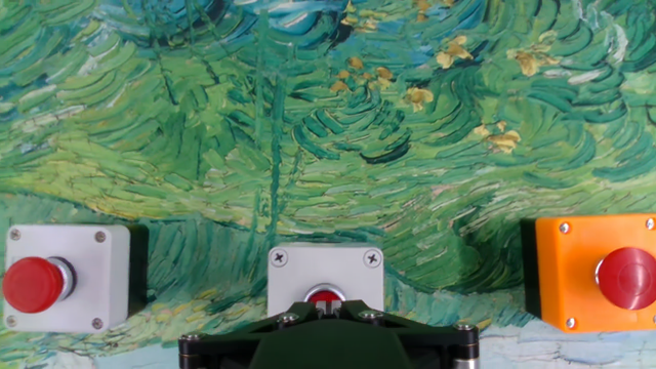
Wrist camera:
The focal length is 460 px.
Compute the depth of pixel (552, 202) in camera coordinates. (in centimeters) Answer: approximately 37.8 cm
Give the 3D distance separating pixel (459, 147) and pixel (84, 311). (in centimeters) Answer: approximately 30.2 cm
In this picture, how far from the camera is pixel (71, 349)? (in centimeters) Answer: approximately 37.5 cm
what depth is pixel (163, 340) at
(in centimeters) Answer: approximately 37.5 cm
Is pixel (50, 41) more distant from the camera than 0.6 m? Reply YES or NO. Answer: NO
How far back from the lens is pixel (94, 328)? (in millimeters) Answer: approximately 310 mm
